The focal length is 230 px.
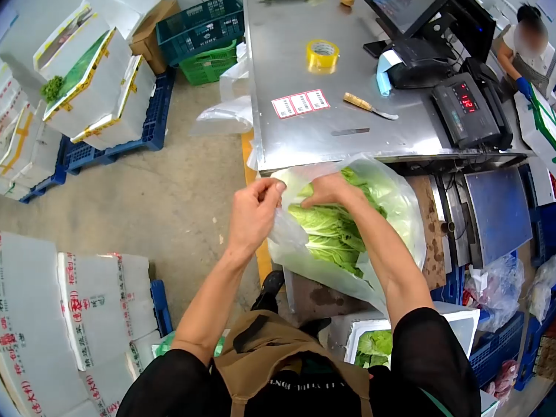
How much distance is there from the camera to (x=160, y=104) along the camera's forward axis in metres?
1.437

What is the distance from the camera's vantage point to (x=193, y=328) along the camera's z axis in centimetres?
30.6

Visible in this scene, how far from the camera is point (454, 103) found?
535mm

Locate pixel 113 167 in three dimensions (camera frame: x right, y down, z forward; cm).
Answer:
(-134.3, -33.9, 148.1)

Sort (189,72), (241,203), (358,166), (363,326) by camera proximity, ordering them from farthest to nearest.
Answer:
(189,72) > (363,326) > (358,166) > (241,203)

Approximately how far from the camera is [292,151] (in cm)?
57.8

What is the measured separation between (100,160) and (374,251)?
2030mm

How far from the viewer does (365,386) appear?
0.650ft

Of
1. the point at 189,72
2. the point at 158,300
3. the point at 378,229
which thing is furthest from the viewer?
the point at 189,72

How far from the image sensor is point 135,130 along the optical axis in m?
1.345

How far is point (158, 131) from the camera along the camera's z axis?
1.417 meters

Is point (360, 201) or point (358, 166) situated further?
point (358, 166)

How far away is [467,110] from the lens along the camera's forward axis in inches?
19.84

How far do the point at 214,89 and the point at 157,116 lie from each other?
1.608 ft

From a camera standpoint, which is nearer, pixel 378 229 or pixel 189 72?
pixel 378 229

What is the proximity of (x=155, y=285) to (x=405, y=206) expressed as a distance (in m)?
1.391

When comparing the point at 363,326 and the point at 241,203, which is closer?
the point at 241,203

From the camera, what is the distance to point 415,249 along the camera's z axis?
1.665ft

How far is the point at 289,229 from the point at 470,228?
3.310 ft

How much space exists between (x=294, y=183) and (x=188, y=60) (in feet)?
4.701

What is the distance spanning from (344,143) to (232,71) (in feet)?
2.220

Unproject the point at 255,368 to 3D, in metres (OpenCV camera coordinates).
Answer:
(-0.031, 0.203, 0.239)

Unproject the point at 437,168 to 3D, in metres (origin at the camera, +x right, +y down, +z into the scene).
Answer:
(0.764, -0.198, 0.891)
